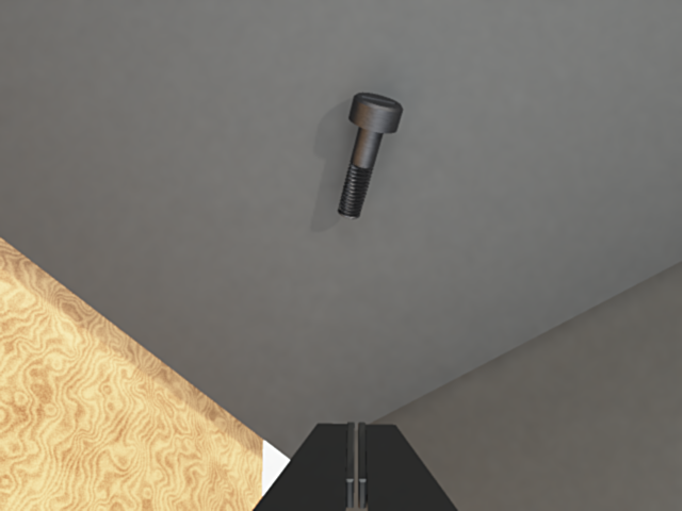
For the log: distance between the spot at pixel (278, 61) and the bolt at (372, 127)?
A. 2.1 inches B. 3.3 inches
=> B.
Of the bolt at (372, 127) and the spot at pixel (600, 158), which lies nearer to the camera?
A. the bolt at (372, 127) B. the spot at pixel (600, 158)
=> A.
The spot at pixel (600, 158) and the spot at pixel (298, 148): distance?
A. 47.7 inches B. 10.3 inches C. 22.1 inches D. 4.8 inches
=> B.
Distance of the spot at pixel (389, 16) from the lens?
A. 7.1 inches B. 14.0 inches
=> B.
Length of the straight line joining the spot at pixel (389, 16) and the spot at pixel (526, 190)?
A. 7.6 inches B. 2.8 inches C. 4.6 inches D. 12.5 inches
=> A.
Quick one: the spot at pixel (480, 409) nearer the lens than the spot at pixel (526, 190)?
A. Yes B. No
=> B.
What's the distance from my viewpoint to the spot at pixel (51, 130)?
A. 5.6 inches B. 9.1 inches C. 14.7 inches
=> C.
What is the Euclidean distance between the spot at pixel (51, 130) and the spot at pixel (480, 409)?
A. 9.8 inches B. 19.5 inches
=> B.
